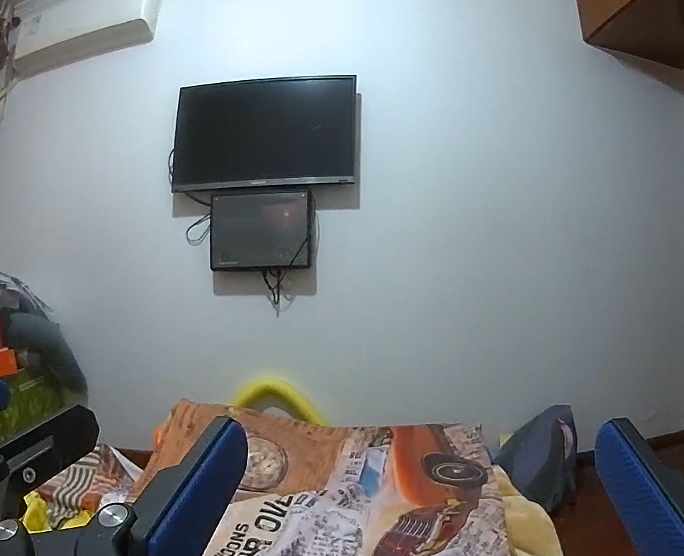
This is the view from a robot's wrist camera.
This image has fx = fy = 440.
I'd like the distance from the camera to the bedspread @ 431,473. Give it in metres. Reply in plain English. The depth of the bedspread @ 431,473 is 0.85 meters.
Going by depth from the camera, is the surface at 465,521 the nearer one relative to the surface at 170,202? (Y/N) Y
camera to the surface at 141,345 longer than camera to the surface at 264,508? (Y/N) Y
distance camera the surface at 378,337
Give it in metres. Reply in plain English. The camera sees the surface at 378,337 at a depth of 1.68 meters.
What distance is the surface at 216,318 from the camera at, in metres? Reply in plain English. Measured from the camera, the surface at 216,318 is 1.69 meters away.
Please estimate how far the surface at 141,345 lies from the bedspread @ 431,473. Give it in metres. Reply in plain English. The 3D distance between the surface at 141,345 and the bedspread @ 431,473 comes to 1.35 meters.
